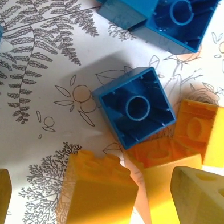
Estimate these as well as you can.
Q1. The blue plastic brick at column 136, row 108: nearer than 3 cm to the end effector's fingertips?
A1. Nope

